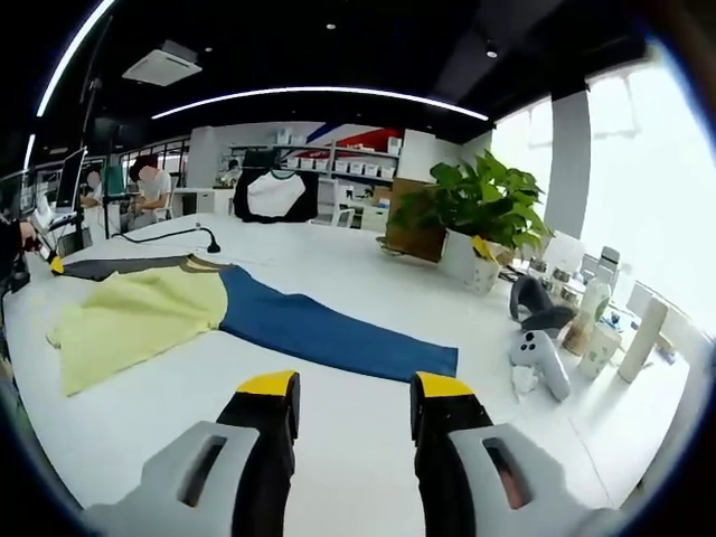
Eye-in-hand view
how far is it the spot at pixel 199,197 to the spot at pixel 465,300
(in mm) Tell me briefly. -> That's roughly 3735mm.
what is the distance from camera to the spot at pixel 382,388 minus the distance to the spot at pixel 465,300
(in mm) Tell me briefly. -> Estimated -253mm.
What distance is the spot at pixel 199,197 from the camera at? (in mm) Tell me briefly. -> Its depth is about 2903mm.
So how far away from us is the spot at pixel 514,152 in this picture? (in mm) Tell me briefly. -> Somewhere near 2555mm.
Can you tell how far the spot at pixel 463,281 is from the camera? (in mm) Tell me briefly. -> That's 565mm.
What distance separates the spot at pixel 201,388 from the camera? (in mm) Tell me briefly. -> Maybe 174mm.
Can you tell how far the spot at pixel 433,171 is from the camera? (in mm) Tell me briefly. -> The spot at pixel 433,171 sits about 603mm away.
